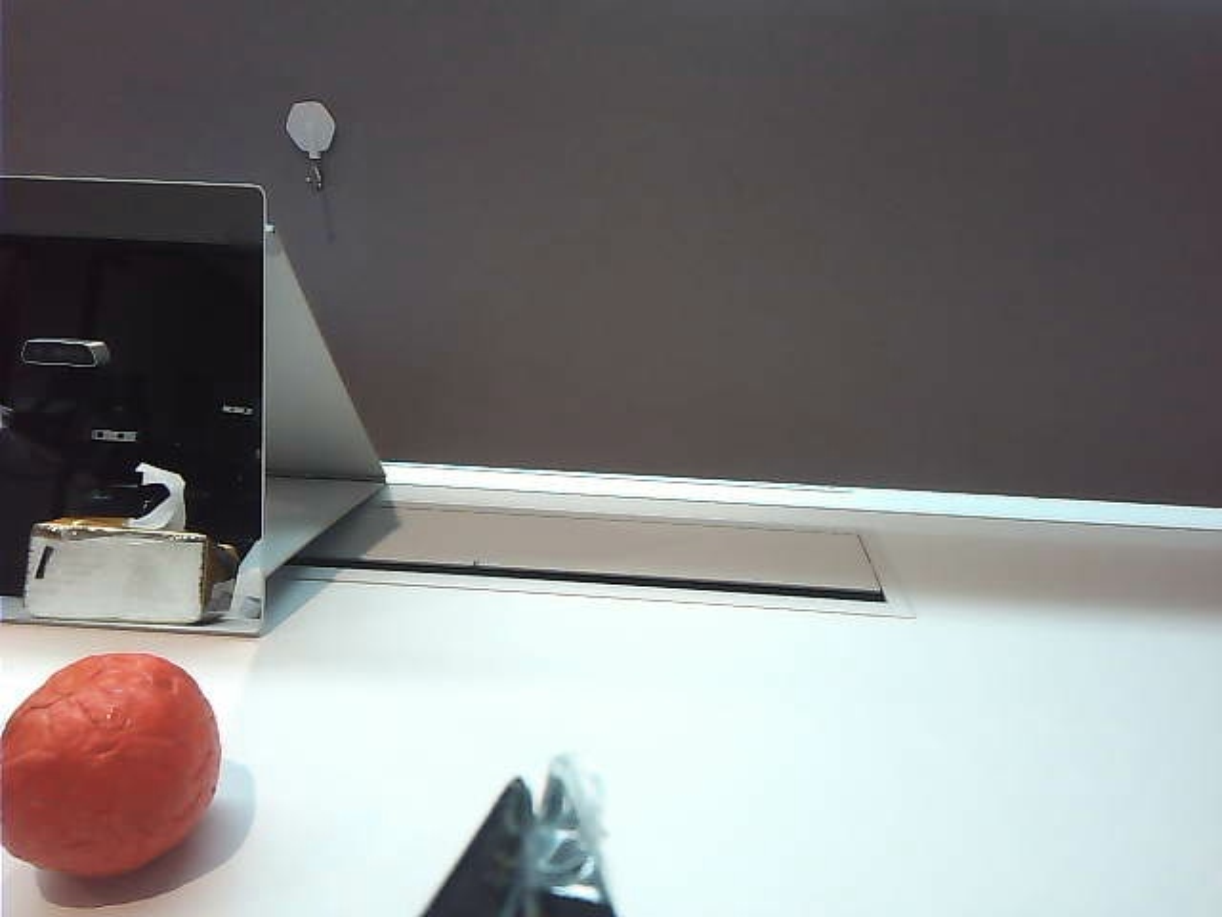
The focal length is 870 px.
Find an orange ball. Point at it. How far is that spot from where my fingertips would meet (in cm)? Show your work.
Where the fingertips would meet: pixel (540, 794), depth ≈ 9.6 cm
Orange ball: pixel (111, 749), depth ≈ 28.5 cm
Forward = object depth − fingertip depth = 28.5 − 9.6 = 18.9 cm
Right of the fingertips ≈ -15.8 cm
Down from the fingertips ≈ 5.9 cm
Total distance = √(forward² + right² + down²) = √(18.9² + (-15.8)² + 5.9²) = 25.3 cm
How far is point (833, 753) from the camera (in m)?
0.387
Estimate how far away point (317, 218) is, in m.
0.585
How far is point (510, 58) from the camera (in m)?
0.538
